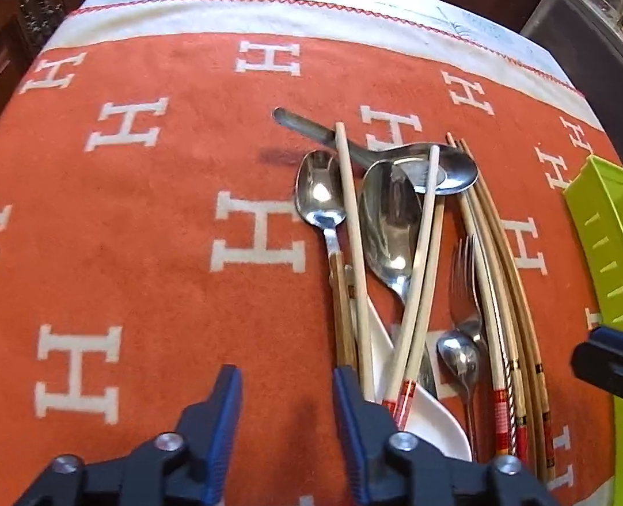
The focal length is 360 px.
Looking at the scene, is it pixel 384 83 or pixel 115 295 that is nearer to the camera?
pixel 115 295

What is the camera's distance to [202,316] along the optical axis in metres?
0.155

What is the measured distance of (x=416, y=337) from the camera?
0.519 feet

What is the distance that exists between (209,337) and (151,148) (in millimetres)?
116

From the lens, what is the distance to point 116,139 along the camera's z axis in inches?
7.26

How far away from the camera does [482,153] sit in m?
0.243

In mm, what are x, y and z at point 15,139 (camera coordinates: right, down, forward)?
(-200, -84, 171)

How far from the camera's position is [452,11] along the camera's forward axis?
0.377 meters

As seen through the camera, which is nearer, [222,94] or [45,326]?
[45,326]

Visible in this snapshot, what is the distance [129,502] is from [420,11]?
1.590ft

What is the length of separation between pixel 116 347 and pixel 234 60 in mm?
209

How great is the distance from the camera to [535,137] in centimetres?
27.8

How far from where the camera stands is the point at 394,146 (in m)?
0.223

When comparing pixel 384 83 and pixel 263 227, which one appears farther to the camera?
pixel 384 83

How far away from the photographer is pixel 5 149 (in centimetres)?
16.6

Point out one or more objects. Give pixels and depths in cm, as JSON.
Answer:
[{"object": "fork", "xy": [466, 284], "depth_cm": 18.4}, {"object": "white ceramic spoon", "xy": [430, 423], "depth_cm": 14.4}, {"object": "orange cloth", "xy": [125, 240], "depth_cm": 16.1}]

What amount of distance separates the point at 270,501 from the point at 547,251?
24.2 cm

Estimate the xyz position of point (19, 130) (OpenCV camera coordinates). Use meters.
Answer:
(-0.200, -0.091, 0.174)
